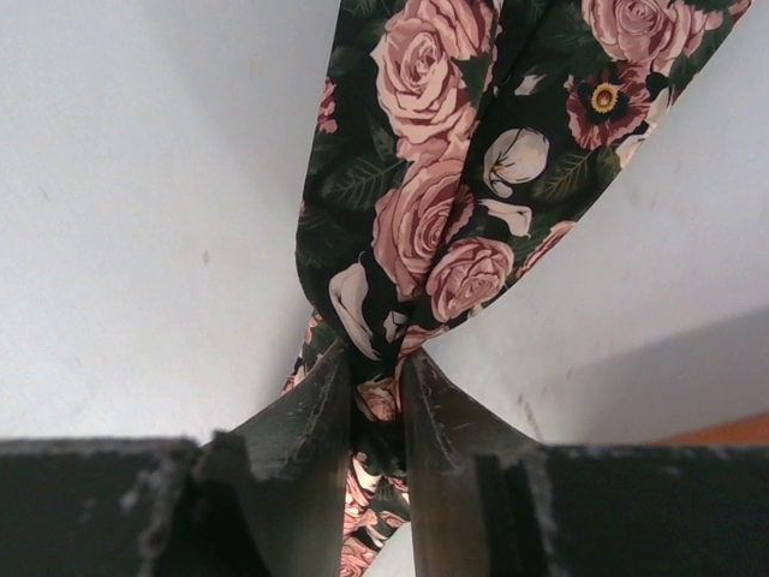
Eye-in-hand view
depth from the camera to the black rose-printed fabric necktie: 105 millimetres.
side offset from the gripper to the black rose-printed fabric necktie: Right 25 millimetres.
